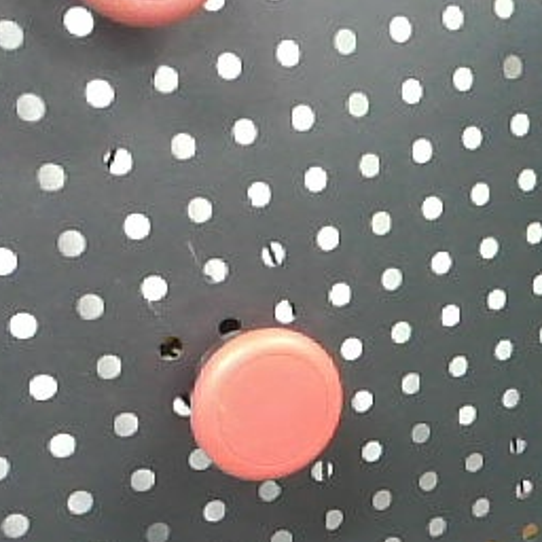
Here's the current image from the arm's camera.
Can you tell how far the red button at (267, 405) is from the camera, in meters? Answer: approximately 0.256 m
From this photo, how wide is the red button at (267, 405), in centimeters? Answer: approximately 3.8 cm
